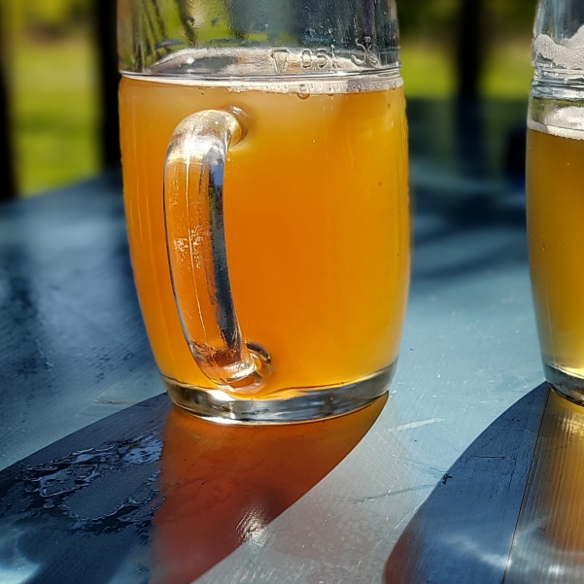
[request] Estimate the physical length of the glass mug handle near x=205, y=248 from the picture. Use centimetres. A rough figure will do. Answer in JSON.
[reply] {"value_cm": 7}
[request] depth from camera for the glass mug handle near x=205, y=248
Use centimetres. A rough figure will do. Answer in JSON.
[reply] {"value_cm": 44}
